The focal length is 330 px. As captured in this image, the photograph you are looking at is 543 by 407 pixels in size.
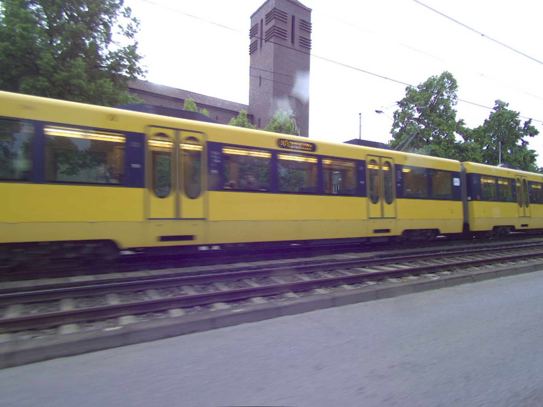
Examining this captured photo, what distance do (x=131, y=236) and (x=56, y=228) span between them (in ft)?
4.73

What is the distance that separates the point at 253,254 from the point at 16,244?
21.4ft

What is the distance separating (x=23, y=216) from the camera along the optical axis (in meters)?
6.19

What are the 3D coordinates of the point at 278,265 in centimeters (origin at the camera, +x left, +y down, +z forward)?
(-18, 153, 853)

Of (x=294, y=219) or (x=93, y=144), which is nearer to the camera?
(x=93, y=144)

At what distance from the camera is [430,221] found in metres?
13.4

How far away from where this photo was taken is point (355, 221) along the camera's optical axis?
36.5 feet

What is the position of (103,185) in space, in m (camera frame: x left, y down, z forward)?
(3.65, -0.38, 7.09)

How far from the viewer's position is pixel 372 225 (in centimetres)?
1155

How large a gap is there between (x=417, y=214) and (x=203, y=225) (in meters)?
8.68

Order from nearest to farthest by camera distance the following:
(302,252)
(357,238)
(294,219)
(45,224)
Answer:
(45,224) < (294,219) < (302,252) < (357,238)

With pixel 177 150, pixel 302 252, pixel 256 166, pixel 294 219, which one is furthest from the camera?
pixel 256 166

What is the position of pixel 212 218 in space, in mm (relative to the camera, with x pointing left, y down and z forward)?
(1474, 357, 8284)

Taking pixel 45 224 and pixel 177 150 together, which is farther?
pixel 177 150

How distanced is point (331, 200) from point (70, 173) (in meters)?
7.12

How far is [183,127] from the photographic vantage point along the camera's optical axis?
26.4ft

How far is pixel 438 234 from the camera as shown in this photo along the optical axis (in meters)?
14.2

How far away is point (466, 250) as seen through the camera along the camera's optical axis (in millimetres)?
12030

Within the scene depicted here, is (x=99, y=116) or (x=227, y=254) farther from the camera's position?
(x=227, y=254)

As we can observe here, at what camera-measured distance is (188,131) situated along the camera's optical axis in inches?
317

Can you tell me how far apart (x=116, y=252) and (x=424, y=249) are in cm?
1005

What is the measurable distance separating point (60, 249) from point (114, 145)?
3.47 metres

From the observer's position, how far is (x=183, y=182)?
793 cm
